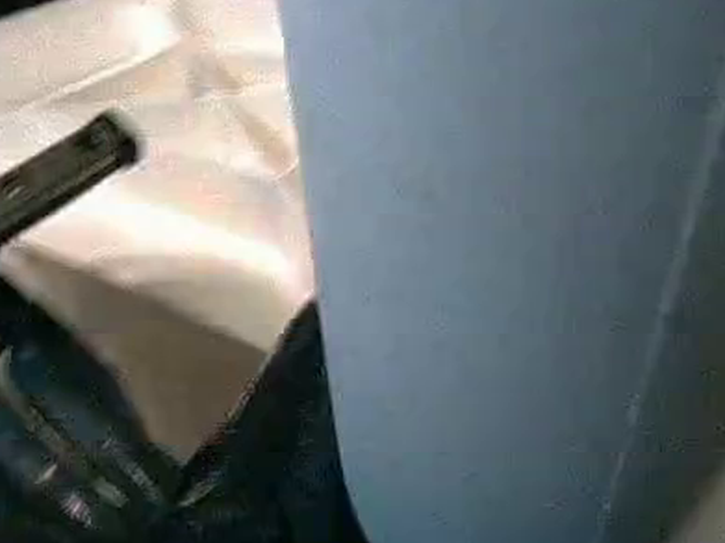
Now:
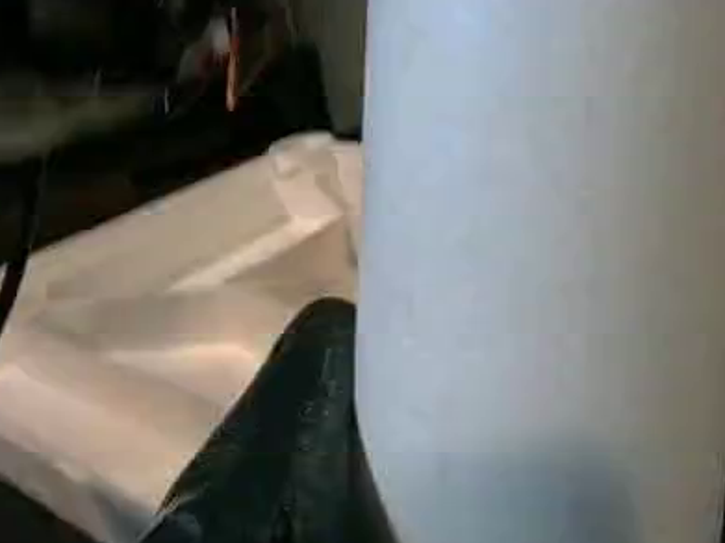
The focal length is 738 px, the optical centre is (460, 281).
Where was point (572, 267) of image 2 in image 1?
out of view
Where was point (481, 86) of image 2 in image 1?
out of view
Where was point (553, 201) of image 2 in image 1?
out of view
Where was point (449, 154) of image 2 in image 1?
out of view
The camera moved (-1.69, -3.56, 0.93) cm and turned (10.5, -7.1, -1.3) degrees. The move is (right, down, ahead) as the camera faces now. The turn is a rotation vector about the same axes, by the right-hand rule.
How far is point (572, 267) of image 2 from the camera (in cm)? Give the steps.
Same point in image 1: out of view, so can't triangulate
Estimated depth ~ 6.6 cm
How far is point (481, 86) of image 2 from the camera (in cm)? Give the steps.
Same point in image 1: out of view, so can't triangulate
Estimated depth ~ 6.6 cm
